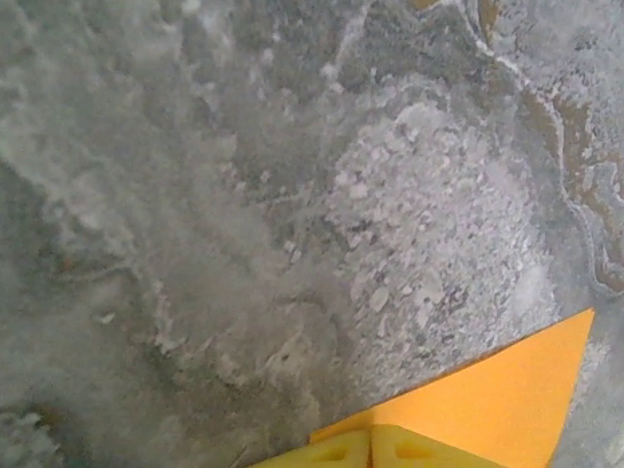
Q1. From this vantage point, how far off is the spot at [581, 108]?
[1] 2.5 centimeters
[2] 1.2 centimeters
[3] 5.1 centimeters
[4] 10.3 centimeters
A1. 4

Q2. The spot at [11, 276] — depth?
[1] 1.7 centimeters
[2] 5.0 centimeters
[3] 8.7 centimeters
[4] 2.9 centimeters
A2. 2

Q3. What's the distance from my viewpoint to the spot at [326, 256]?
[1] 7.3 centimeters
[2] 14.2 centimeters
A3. 1

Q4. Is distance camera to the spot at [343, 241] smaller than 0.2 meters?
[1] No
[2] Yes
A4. 2

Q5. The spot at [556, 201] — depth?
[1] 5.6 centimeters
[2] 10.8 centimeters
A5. 2

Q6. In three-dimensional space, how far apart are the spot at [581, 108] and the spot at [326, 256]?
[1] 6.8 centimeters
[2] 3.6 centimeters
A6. 1

